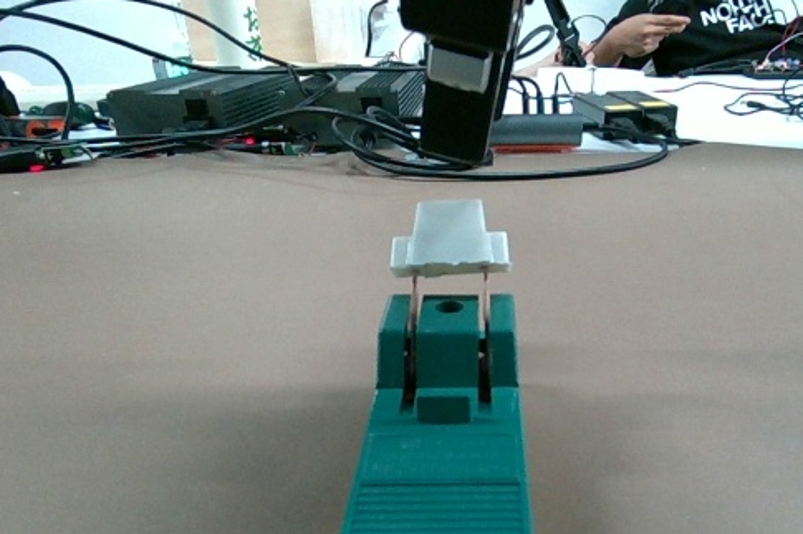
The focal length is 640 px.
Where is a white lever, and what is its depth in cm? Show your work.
Location: (451, 238)
Opposite edges: (393, 241), (505, 235)
Size in the image = sqrt((505 - 393)^2 + (241 - 235)^2) = 112 px
Actual size: about 3.8 cm
Depth = focal length * actual size / size in the image = 640 * 3.8 / 112 = 21.7 cm
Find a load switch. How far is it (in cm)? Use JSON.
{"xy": [434, 506], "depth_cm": 14.8}
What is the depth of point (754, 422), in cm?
22.5
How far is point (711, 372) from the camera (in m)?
0.255
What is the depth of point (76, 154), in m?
0.597
